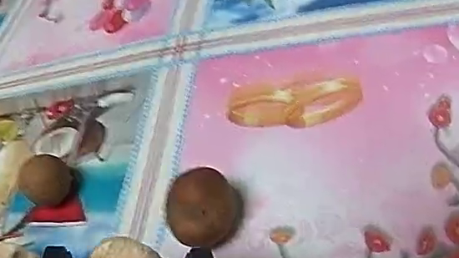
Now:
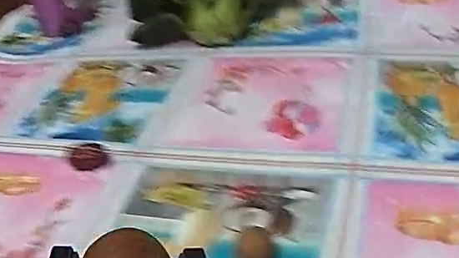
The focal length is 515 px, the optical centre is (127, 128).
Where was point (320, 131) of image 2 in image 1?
[149, 14]
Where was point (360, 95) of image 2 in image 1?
out of view
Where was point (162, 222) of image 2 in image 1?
out of view
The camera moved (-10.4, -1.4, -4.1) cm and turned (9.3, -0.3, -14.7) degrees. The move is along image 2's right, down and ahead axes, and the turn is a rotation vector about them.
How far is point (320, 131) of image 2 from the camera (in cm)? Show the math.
Same point in image 1: (149, 14)
Lens distortion: too large to triangulate
Depth by eye ≈ 32.1 cm
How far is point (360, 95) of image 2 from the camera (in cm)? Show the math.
Same point in image 1: out of view, so can't triangulate
Depth by eye ≈ 34.1 cm
